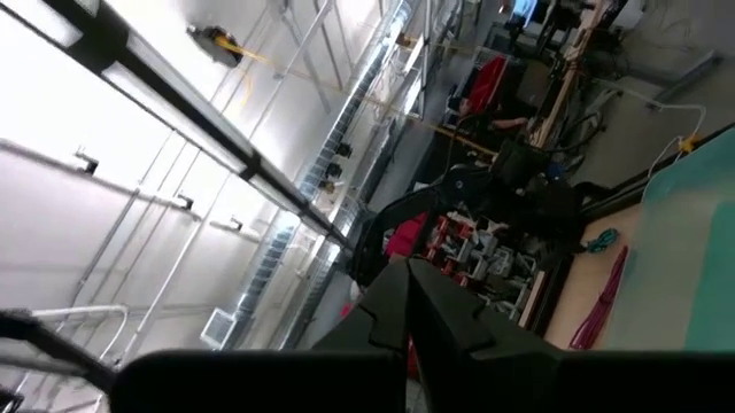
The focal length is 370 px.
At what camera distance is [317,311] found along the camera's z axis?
524.4cm

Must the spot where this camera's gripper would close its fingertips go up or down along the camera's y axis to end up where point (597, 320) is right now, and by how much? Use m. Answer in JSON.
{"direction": "down", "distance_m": 0.141}

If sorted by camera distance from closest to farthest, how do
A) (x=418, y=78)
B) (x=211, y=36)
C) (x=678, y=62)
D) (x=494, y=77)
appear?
(x=211, y=36)
(x=678, y=62)
(x=494, y=77)
(x=418, y=78)

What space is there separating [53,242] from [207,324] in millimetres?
2009

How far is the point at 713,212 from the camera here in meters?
0.404

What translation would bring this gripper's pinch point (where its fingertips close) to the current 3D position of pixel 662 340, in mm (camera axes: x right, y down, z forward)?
(304, 122, 286)

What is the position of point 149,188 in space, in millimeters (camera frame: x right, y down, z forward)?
(-1508, -143, 2545)

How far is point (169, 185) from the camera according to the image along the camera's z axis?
2.693 meters

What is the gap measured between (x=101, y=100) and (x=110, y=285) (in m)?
1.290

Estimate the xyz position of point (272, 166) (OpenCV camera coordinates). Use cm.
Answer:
(-67.5, -29.9, 260.9)

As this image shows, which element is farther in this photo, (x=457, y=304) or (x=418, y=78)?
(x=418, y=78)

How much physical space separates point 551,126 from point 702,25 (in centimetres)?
146.4

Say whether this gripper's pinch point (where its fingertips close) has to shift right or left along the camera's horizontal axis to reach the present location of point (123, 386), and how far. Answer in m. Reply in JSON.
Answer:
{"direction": "left", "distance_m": 0.034}

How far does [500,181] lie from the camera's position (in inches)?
24.29

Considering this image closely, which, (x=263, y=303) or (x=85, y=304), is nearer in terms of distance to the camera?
(x=85, y=304)

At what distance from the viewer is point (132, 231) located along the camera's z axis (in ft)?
8.393

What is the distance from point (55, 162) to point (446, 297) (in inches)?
98.63

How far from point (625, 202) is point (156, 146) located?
2.631 meters

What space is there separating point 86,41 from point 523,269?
7.670ft

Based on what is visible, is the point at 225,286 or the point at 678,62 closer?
the point at 678,62

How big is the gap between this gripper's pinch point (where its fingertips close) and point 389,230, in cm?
61.1

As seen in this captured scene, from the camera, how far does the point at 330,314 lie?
5.192m

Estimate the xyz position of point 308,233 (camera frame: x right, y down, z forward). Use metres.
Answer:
(-0.751, 0.296, 4.608)

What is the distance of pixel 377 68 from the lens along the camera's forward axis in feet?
14.557

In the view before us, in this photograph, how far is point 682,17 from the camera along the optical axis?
9.789 feet

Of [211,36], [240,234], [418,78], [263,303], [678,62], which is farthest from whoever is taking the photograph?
[418,78]

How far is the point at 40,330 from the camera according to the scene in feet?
2.690
